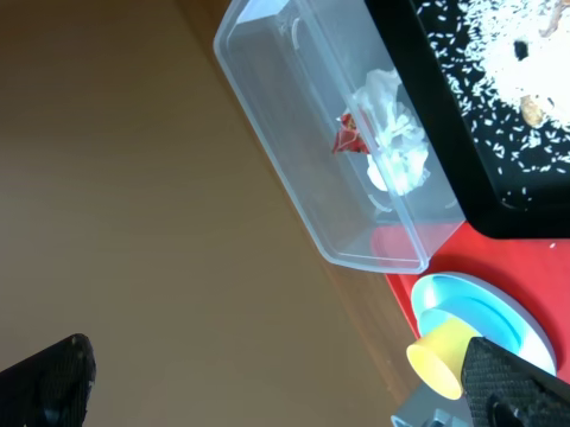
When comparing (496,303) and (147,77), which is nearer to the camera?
(496,303)

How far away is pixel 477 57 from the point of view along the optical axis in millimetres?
324

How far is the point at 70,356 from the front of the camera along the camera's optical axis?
0.084 metres

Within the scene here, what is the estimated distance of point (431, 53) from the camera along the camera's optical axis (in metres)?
0.353

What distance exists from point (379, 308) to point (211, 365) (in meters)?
0.311

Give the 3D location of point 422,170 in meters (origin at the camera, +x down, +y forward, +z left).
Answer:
(-0.046, 0.407, -0.144)

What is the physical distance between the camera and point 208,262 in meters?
0.676

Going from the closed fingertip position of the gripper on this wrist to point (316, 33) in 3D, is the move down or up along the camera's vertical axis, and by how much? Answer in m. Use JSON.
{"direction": "up", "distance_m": 0.188}

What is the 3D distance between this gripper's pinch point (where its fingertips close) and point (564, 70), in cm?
30.9

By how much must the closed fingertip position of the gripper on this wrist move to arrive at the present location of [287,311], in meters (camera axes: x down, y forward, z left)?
(0.153, 0.644, -0.007)

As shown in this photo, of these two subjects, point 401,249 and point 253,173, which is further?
point 253,173

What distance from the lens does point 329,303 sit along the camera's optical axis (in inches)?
30.76

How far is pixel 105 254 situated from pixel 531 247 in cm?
57.3

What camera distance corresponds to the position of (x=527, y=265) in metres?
0.392

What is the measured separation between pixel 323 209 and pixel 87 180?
37.6cm

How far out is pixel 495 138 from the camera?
0.349 m

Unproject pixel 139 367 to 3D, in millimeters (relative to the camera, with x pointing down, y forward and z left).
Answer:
(248, 615, 235)

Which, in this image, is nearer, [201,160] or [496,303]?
[496,303]

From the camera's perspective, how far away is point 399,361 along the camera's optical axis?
0.727 metres

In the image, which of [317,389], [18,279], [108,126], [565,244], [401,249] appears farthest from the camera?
[317,389]

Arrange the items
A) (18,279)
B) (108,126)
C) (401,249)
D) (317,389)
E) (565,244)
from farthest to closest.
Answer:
(317,389)
(108,126)
(18,279)
(401,249)
(565,244)

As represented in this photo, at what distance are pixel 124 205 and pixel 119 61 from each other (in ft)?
0.789

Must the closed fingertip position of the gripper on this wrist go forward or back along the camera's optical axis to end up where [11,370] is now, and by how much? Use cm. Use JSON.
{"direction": "back", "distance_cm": 2.5}

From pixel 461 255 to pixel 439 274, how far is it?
0.119 feet

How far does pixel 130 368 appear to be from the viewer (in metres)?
0.609

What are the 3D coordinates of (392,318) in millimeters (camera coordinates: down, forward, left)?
(181, 666, -185)

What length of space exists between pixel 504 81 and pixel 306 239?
0.496 metres
